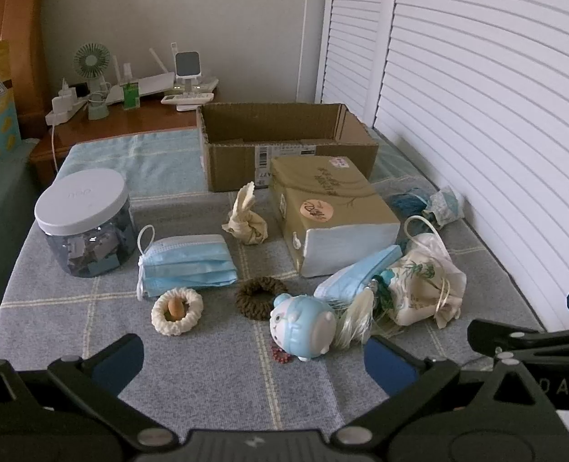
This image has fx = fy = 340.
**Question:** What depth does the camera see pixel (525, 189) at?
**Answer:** 330 mm

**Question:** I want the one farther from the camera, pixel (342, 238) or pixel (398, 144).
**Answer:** pixel (398, 144)

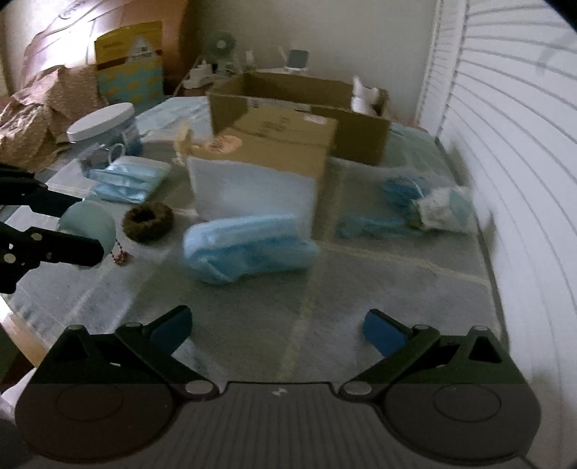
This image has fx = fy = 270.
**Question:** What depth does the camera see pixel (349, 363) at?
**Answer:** 138 mm

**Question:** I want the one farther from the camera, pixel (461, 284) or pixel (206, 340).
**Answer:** pixel (461, 284)

